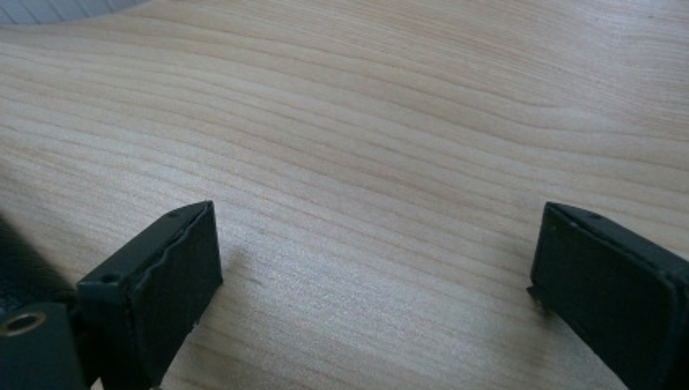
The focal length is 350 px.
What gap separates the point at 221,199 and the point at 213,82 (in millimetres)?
50

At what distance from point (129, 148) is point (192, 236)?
0.066 meters

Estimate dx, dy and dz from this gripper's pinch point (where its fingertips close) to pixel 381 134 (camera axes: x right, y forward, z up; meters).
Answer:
(0.004, 0.007, 0.027)

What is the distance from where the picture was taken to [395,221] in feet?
0.344

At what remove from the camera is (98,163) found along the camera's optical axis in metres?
0.115

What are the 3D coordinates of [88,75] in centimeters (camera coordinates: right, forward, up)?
(-9.8, 13.4, 4.6)

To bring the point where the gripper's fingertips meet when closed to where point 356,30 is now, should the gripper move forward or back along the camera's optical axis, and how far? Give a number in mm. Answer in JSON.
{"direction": "forward", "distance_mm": 32}

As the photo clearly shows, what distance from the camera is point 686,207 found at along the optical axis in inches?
4.17

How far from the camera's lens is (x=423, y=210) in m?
0.106

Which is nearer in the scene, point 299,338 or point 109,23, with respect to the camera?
point 299,338

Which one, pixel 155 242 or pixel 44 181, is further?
pixel 44 181

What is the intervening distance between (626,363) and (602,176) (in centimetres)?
6.9

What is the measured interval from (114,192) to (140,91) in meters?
0.042

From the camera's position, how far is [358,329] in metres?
0.091

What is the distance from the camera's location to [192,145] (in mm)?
118

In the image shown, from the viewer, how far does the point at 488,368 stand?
0.086m

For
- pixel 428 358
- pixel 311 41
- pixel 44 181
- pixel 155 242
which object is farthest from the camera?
pixel 311 41

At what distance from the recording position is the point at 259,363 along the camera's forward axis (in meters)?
0.087

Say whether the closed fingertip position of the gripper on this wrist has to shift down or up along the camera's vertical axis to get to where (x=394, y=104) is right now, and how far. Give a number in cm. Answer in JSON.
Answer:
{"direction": "up", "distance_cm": 3.8}

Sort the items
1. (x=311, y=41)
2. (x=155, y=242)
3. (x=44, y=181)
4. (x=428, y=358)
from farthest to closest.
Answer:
(x=311, y=41) → (x=44, y=181) → (x=428, y=358) → (x=155, y=242)

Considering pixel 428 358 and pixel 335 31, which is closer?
pixel 428 358

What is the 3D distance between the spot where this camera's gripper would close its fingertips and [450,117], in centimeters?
4.5

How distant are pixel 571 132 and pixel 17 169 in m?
0.185

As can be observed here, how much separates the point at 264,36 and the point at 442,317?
0.124 metres

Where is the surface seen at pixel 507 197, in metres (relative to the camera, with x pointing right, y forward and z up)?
(0.050, 0.108, -0.001)

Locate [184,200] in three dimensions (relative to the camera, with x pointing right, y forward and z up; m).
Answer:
(-0.049, 0.109, -0.002)

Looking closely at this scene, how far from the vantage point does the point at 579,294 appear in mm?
72
